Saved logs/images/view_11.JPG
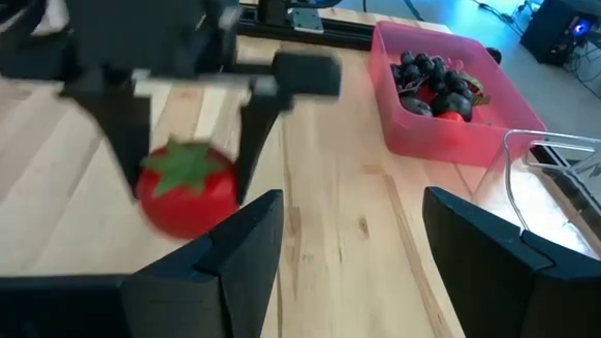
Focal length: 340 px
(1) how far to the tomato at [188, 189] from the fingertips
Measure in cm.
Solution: 12.7 cm
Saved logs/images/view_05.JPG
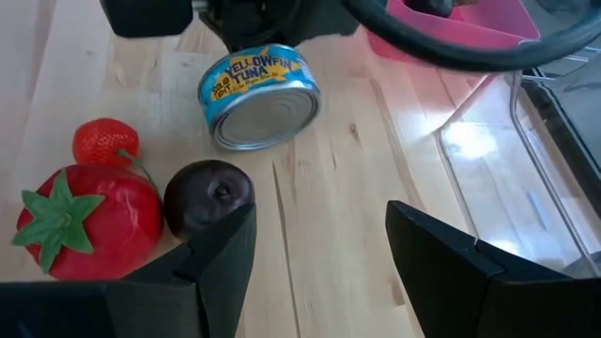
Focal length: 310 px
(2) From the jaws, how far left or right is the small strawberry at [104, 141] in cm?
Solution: left: 13.5 cm
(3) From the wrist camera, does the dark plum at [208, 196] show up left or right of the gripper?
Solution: left
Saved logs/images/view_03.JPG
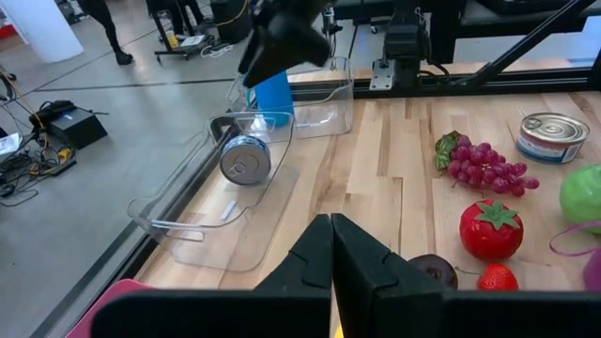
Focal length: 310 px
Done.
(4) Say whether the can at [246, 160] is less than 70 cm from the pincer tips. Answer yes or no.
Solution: yes
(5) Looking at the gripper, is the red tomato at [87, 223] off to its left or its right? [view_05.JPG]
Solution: left
